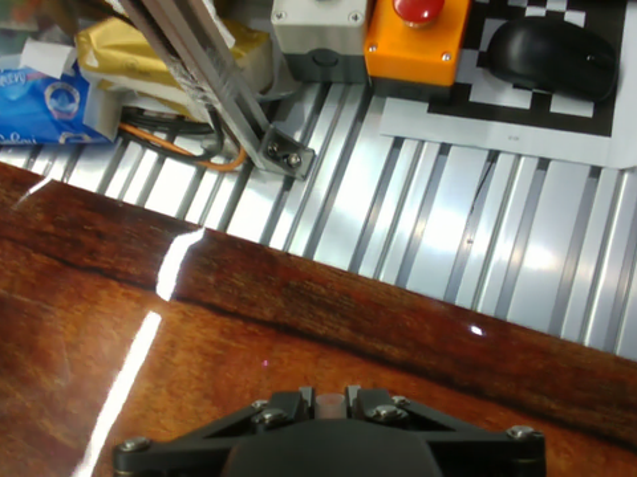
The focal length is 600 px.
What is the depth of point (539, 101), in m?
0.510
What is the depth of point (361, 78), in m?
0.530
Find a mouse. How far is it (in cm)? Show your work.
Position in the image: (552, 57)
Opposite edges: (490, 43), (619, 69)
Size in pixels = sqrt((619 - 490)^2 + (69 - 43)^2) = 132 px
Physical size ≈ 10.6 cm
Depth = focal length * physical size / size in pixels = 600 * 10.6 / 132 = 48.2 cm
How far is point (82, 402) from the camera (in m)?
0.482
